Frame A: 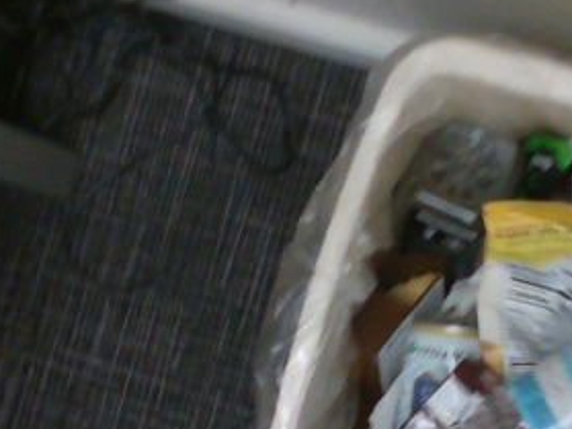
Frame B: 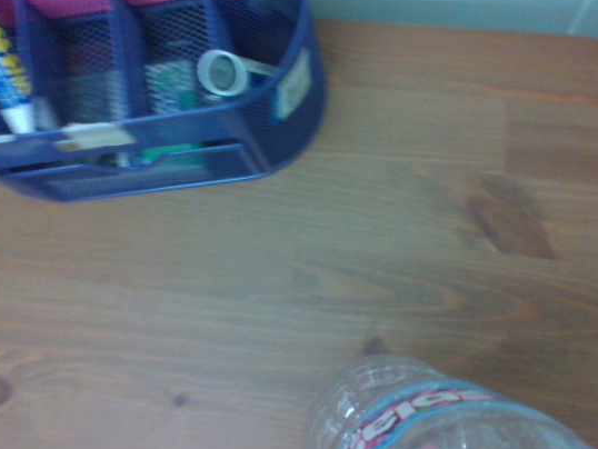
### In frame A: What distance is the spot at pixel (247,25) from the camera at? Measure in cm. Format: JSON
{"answer_cm": 102.1}

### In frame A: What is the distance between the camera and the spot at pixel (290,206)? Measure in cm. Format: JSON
{"answer_cm": 104.0}

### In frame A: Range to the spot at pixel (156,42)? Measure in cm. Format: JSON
{"answer_cm": 106.7}

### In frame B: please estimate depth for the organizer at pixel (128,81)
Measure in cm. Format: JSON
{"answer_cm": 30.4}

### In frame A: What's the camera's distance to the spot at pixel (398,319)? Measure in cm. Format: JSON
{"answer_cm": 71.5}

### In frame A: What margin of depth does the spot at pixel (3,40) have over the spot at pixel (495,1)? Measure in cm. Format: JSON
{"answer_cm": 30.5}

